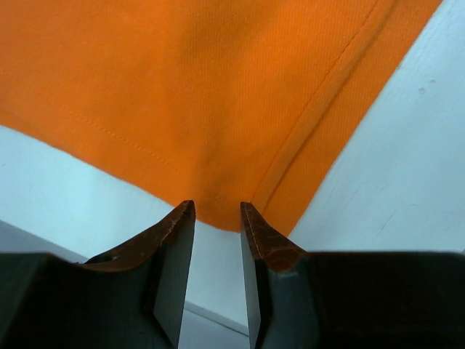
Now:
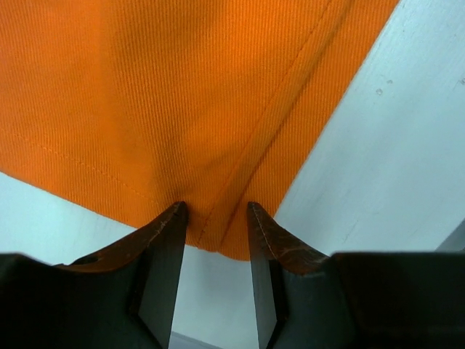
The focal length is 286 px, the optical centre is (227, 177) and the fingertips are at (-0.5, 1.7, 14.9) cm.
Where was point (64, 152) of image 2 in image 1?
[125, 137]
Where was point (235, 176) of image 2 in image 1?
[275, 165]
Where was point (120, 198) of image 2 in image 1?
[169, 181]
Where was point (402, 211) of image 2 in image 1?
[438, 204]
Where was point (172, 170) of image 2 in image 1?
[217, 158]
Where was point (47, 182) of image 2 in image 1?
[108, 164]
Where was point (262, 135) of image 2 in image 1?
[302, 128]
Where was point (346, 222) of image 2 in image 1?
[382, 213]
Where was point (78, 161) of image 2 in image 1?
[136, 145]
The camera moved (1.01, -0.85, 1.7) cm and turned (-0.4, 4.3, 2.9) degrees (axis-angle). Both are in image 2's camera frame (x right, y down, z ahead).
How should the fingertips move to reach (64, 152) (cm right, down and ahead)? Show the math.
Match in image 1: (125, 137)
Lens distortion: small
With the camera's turn undone = (125, 137) rotated by (0.4, -4.3, -2.9) degrees = (98, 140)
Shift in x = 98 − 64 = 34 px
Pixels from centre = 98 − 227 = -129 px
Depth = (focal length × move right − pixels from centre × move ahead) / shift = (286 × 1.01 − (-129) × 1.7) / 34 = (288.86 − (-219.3)) / 34 = 508.16 / 34 = 14.9 cm
Right of the camera = (x − centre x) × depth / focal length = (64 − 227) × 14.9 / 286 = -8.5 cm
Down from the camera = (y − centre y) × depth / focal length = (152 − 177) × 14.9 / 286 = -1.3 cm
Offset = (right, down, depth) − fingertips = (-8.5, -1.3, 14.9) − (-0.5, 1.7, 14.9) = (-8.0, -3.0, 0.0) cm
If I closed now, would that point be between the fingertips? no
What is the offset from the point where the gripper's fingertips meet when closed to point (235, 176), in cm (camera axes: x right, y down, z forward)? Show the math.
Match in image 1: (275, 165)
Lens distortion: small
With the camera's turn undone = (275, 165) rotated by (0.4, -4.3, -2.9) degrees = (252, 161)
Shift in x = 252 − 235 = 17 px
Pixels from centre = 252 − 227 = 25 px
Depth = (focal length × move right − pixels from centre × move ahead) / shift = (286 × 1.01 − 25 × 1.7) / 17 = (288.86 − 42.5) / 17 = 246.36 / 17 = 14.5 cm
Right of the camera = (x − centre x) × depth / focal length = (235 − 227) × 14.5 / 286 = 0.4 cm
Down from the camera = (y − centre y) × depth / focal length = (176 − 177) × 14.5 / 286 = -0.1 cm
Offset = (right, down, depth) − fingertips = (0.4, -0.1, 14.5) − (-0.5, 1.7, 14.9) = (0.9, -1.8, -0.4) cm
If I closed now, would that point be between the fingertips? maybe
